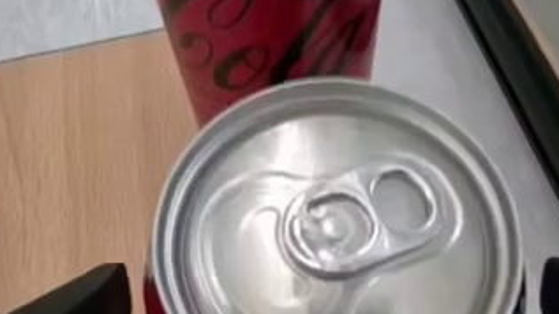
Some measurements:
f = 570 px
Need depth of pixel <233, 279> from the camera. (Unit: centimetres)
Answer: 9 centimetres
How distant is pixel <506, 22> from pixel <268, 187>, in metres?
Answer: 0.27 metres
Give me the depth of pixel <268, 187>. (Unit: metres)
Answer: 0.09 metres
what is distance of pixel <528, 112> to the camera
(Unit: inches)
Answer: 11 inches
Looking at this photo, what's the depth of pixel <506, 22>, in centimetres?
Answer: 32 centimetres
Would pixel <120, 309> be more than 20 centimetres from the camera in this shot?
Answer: no
